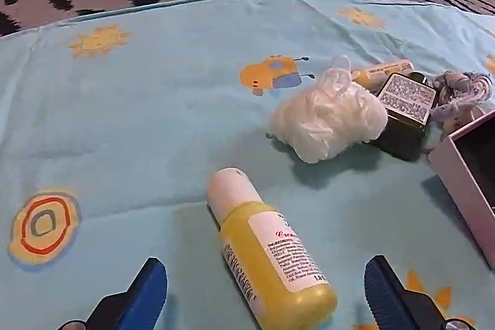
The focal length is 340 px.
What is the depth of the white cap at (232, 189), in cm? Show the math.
Real size ≈ 2.2 cm
Edge pixels: (208, 204), (249, 180)
Apparent size = √((249 − 208)² + (204 − 180)²) = 48 px
Distance = focal length × real size / apparent size = 340 × 2.2 / 48 = 15.6 cm
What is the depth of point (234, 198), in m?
0.15
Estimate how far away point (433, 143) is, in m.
0.21
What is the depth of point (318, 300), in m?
0.11
